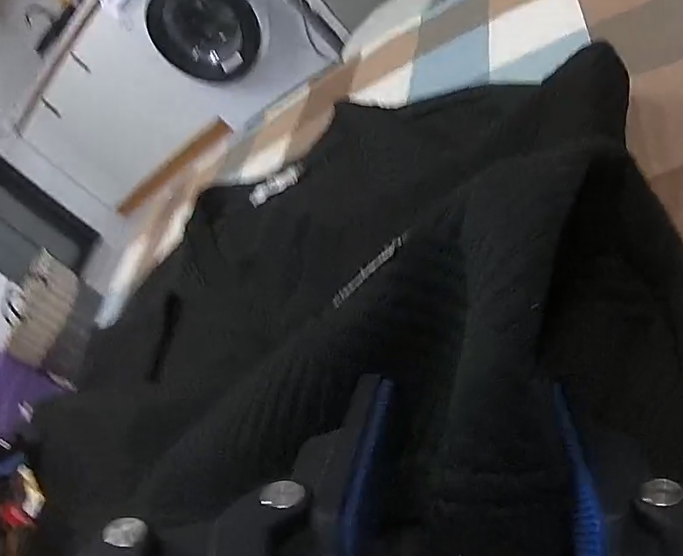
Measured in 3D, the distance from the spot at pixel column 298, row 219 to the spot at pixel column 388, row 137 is 8.3 centimeters.
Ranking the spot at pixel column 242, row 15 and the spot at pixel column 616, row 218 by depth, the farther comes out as the spot at pixel column 242, row 15.
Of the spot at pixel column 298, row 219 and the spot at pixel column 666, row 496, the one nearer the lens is the spot at pixel column 666, row 496.
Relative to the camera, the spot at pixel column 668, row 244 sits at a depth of 12.6 centimeters.
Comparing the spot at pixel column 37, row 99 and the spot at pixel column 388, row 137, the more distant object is the spot at pixel column 37, row 99.
